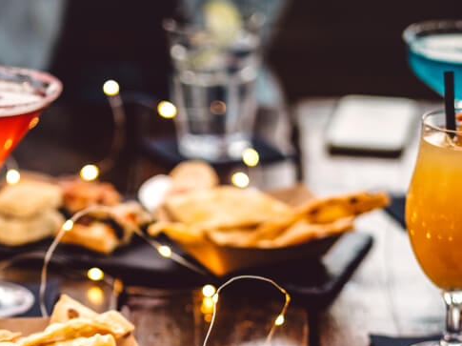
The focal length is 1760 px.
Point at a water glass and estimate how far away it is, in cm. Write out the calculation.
Pixel: (215, 85)
Edges: (211, 161), (216, 21)
Span in the image = √((216 − 211)² + (161 − 21)²) = 140 px
Real span ≈ 12.2 cm
Depth = focal length × real span / span in the image = 1760 × 12.2 / 140 = 153.4 cm
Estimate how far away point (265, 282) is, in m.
1.232
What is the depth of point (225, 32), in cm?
152.6
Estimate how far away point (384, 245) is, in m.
1.335
